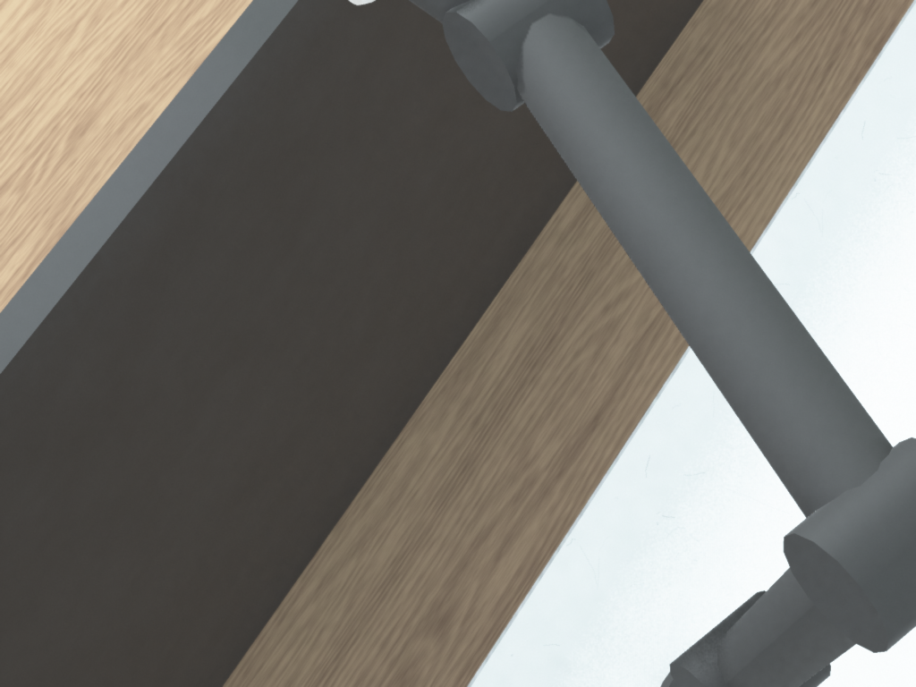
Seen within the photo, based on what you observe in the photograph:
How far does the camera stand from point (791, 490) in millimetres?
695

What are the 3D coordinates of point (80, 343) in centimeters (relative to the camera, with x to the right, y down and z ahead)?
(-19.7, 0.0, 99.3)

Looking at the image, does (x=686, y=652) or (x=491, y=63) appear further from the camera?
(x=686, y=652)

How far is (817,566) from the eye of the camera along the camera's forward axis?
66.7 centimetres

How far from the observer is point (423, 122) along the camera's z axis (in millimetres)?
1328

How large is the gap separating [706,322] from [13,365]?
1.225 ft

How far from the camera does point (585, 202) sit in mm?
1899

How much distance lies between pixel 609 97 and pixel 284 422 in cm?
67.6

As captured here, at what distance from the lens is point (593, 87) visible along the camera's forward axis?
80.2cm

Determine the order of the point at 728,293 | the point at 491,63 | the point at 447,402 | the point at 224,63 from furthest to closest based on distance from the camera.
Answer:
the point at 447,402, the point at 224,63, the point at 491,63, the point at 728,293

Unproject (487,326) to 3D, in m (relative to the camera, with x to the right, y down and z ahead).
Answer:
(0.028, -0.016, 1.847)

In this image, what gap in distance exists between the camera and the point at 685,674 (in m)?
0.908

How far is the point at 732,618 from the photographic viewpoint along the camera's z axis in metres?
0.918

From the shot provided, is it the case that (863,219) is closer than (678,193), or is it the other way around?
(678,193)

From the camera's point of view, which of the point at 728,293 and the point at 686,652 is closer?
the point at 728,293

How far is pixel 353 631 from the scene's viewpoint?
1.731 metres

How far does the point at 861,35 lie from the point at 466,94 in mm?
731

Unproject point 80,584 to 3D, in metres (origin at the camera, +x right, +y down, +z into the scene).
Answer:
(-0.238, 0.152, 1.203)

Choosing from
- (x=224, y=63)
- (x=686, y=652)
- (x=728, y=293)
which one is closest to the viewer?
(x=728, y=293)

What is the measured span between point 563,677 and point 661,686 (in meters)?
0.061

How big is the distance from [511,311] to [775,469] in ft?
3.786

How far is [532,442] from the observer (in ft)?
5.912

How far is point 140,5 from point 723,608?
114.0 centimetres
